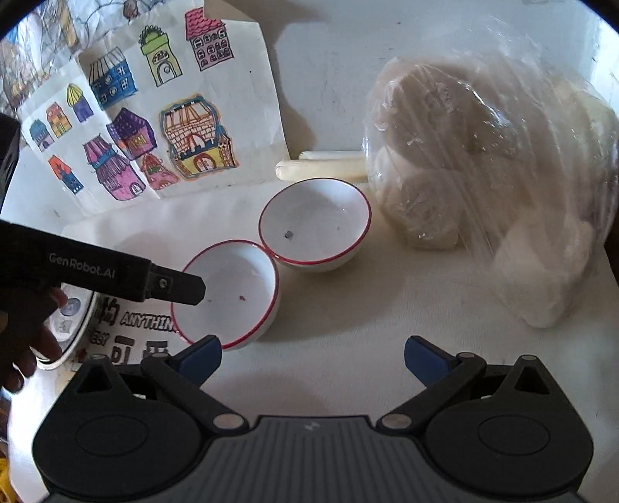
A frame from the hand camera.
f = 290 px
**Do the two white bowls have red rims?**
Yes, both do.

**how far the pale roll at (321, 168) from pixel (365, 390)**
It's about 20.2 centimetres.

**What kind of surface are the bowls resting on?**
A plain white surface

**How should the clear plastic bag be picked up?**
Grip it gently but securely so the soft-looking pale items inside aren't squashed and the thin plastic doesn't tear.

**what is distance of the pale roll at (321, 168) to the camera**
Depth: 26.7 centimetres.

